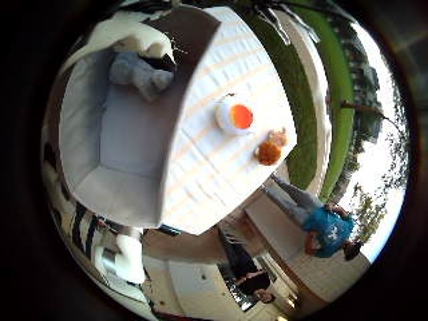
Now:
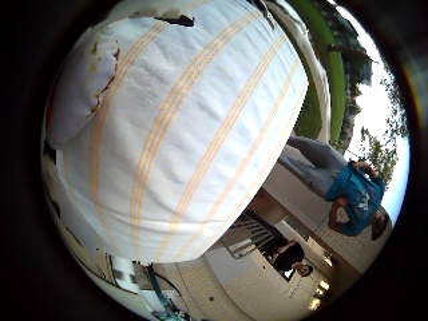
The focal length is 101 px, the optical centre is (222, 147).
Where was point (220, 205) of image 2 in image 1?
[246, 183]
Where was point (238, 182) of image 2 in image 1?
[256, 175]
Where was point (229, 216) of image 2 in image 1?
[245, 195]
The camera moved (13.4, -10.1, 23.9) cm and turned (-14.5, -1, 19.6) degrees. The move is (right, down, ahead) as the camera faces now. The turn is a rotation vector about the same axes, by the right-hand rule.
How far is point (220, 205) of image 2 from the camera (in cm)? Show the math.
In image 1: (246, 183)
Lens distortion: small
Corrected for the turn = (246, 183) rotated by (14.5, 1, -19.6) degrees = (253, 147)
Parallax in y = 147 - 205 = -58 px
Pixels from centre = 147 - 147 = 0 px
Depth = (focal length · move down - pixels from centre · move ahead) / parallax = (101 · (-10.1) - 0 · 23.9) / (-58) = (-1020.1 - 0) / (-58) = -1020.1 / (-58) = 17.6 cm
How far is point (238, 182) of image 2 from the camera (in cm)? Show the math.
In image 1: (256, 175)
Lens distortion: small
Corrected for the turn = (256, 175) rotated by (14.5, 1, -19.6) degrees = (260, 136)
Parallax in y = 136 - 182 = -46 px
Pixels from centre = 136 - 147 = -11 px
Depth = (focal length · move down - pixels from centre · move ahead) / parallax = (101 · (-10.1) - (-11) · 23.9) / (-46) = (-1020.1 - (-262.9)) / (-46) = -757.2 / (-46) = 16.5 cm
